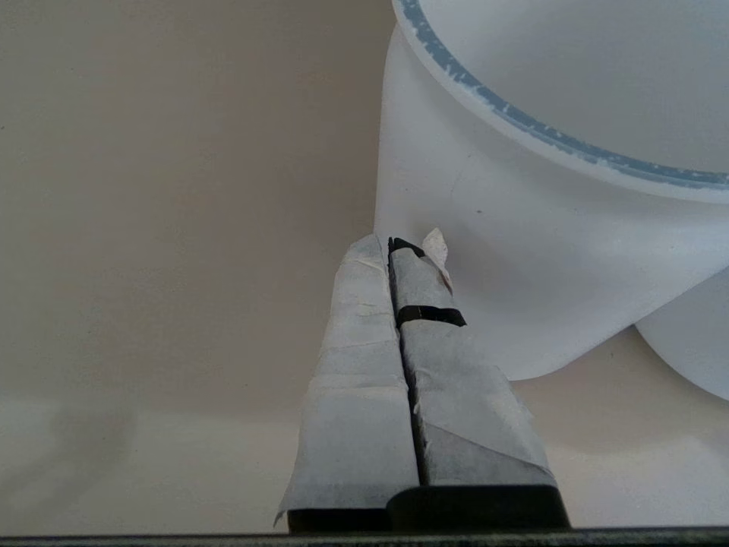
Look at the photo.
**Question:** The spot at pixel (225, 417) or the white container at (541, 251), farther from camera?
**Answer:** spot at pixel (225, 417)

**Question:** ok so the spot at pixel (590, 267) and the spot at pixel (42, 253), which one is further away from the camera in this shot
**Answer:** spot at pixel (42, 253)

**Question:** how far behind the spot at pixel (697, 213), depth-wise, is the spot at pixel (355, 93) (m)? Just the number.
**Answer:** 0.18

